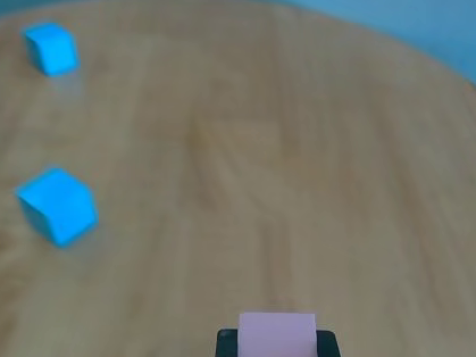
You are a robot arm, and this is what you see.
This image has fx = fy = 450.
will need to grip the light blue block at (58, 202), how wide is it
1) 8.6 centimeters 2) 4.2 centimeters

2)

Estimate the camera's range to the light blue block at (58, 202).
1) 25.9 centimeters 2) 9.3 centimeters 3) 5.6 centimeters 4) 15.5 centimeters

1)

